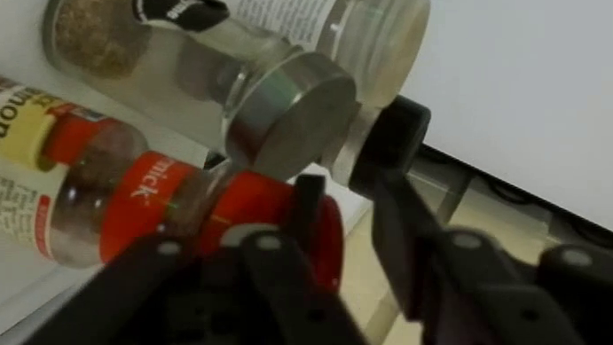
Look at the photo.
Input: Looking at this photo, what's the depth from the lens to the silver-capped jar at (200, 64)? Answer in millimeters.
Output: 189 millimetres
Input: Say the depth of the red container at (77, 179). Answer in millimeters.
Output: 160 millimetres
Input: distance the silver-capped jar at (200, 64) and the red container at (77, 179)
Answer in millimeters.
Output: 52 millimetres
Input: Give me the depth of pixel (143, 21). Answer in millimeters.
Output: 194 millimetres
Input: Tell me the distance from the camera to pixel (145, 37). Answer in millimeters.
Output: 192 millimetres
